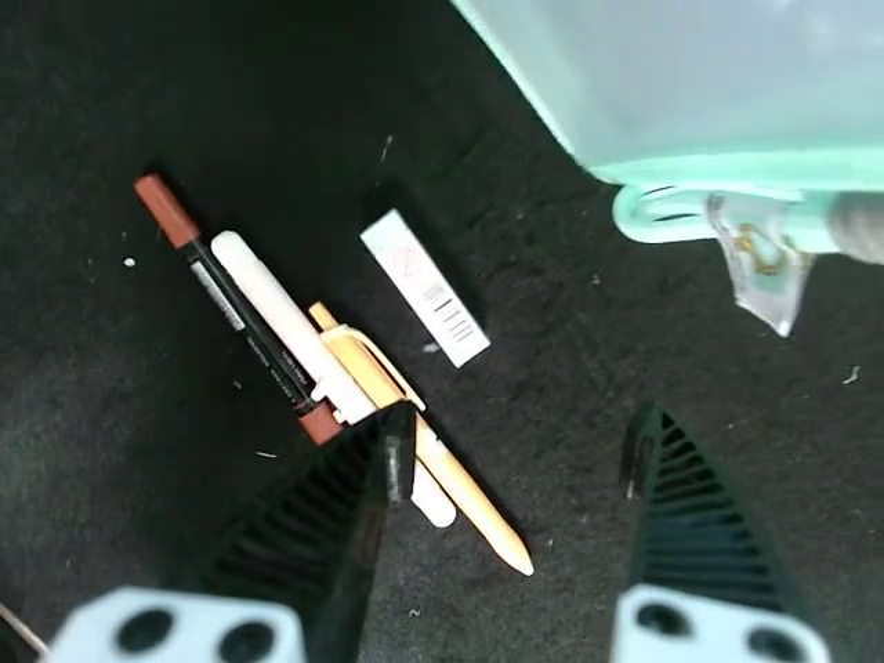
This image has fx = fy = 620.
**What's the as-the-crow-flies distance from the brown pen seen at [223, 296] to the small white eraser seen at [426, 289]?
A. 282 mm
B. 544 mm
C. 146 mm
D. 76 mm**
D.

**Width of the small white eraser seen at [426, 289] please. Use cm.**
1.7 cm

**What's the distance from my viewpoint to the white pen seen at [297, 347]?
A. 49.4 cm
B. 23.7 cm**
B.

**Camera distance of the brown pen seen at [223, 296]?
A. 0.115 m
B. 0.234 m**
B.

